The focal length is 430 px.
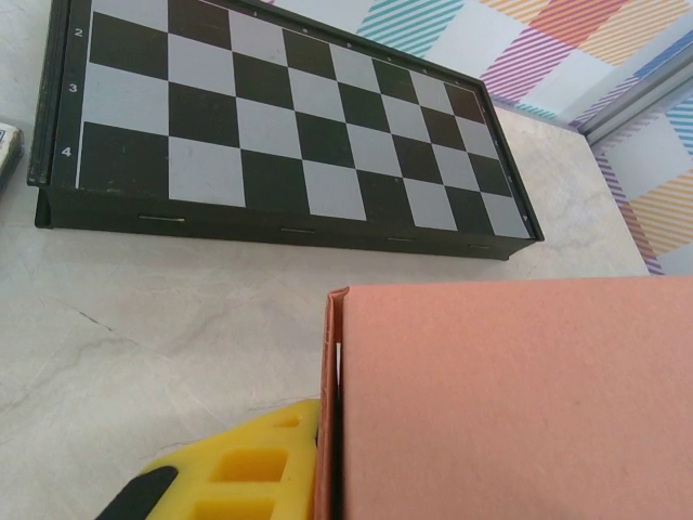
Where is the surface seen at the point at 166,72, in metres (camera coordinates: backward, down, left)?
(-0.246, -0.110, 0.102)

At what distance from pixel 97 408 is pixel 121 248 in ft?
0.276

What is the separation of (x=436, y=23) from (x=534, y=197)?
209mm

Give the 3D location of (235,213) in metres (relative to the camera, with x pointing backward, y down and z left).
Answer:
(-0.236, -0.026, 0.058)

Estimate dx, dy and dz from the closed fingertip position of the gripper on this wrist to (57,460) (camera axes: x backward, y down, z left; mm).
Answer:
(-89, 51, 123)

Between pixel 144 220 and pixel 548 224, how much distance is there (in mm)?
398

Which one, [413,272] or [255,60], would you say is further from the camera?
[413,272]

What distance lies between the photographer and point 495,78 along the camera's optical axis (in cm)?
51.5

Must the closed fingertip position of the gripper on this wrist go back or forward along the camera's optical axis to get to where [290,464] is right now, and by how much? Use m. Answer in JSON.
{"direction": "back", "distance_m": 0.029}

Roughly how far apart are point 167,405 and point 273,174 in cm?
13.8

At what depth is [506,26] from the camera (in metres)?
0.448

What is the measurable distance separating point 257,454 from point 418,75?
1.220ft

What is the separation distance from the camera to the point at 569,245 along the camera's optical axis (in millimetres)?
455

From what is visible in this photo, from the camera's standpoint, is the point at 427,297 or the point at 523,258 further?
the point at 523,258

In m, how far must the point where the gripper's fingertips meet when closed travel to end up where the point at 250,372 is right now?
0.156

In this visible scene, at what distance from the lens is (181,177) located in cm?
22.2

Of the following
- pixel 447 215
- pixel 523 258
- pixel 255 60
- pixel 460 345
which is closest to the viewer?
pixel 460 345

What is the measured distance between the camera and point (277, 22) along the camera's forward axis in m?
0.313

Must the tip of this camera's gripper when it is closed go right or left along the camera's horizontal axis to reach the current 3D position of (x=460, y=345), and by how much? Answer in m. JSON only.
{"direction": "right", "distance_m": 0.017}

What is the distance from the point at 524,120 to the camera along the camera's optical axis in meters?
0.529

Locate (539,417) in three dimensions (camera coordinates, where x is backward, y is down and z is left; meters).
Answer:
(-0.055, 0.020, -0.026)

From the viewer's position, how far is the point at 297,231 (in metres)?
0.267

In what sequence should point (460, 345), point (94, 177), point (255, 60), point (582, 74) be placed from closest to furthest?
point (460, 345)
point (94, 177)
point (255, 60)
point (582, 74)

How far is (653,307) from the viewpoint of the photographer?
0.065 meters

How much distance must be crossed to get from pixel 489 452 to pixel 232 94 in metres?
0.260

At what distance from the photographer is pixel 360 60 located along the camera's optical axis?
0.342 m
